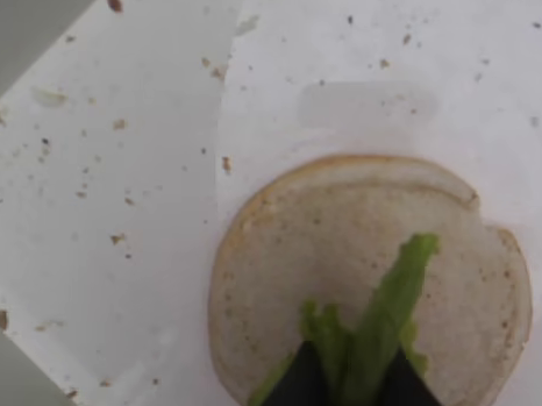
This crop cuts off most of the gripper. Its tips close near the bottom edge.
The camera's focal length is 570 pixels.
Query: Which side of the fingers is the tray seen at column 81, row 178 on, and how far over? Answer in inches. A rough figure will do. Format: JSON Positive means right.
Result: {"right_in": -3}
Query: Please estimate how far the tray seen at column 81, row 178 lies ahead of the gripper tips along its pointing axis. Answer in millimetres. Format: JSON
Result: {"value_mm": 66}
